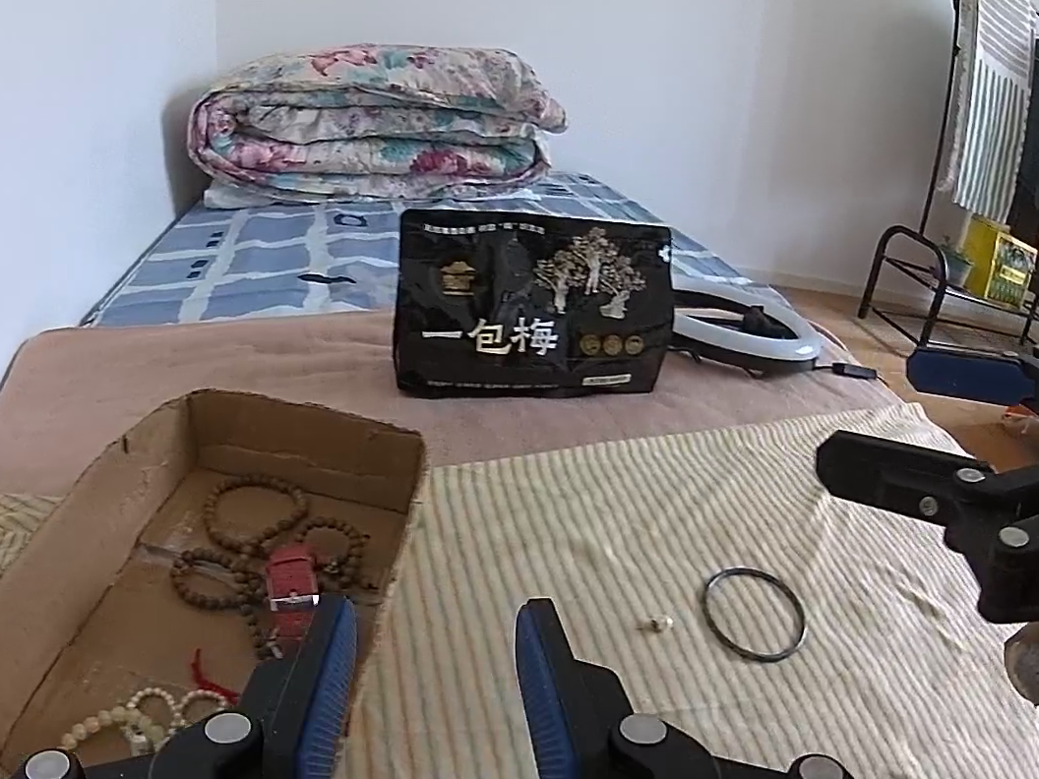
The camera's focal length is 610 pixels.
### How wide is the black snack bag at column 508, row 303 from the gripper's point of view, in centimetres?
Close to 15.0 centimetres.

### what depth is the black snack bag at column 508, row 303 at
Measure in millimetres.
475 millimetres.

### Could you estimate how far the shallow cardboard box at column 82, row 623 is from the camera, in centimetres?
Around 28.2 centimetres.

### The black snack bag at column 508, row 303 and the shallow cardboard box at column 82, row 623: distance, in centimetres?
38.2 centimetres or so.

